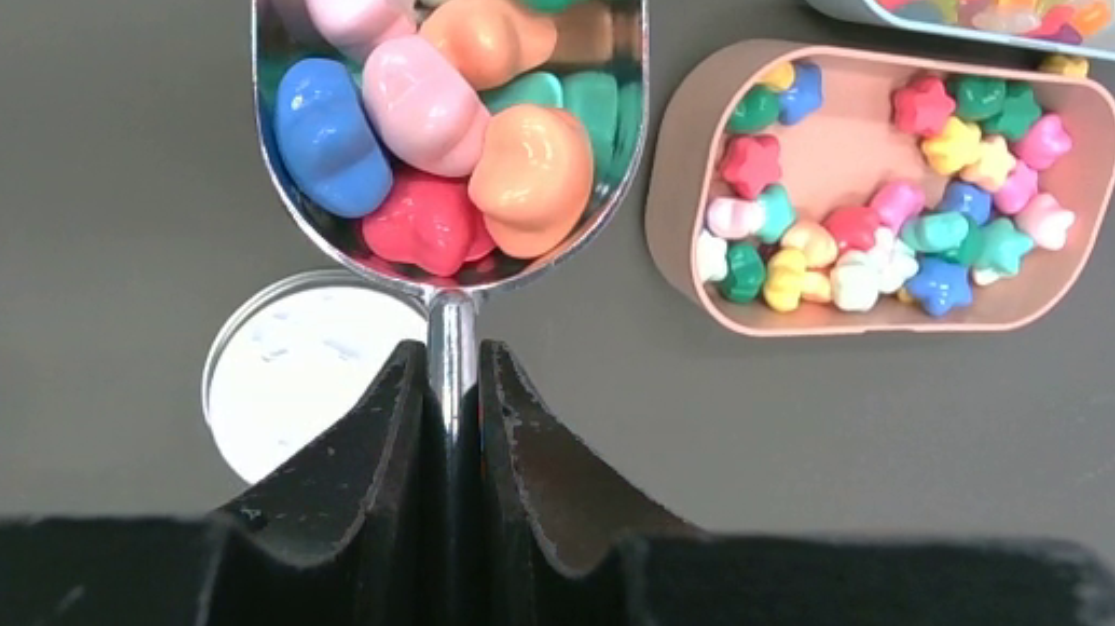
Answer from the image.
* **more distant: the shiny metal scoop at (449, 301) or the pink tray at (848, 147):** pink tray
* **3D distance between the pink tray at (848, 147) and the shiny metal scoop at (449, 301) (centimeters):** 26.2
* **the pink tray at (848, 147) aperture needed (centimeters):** 10.5
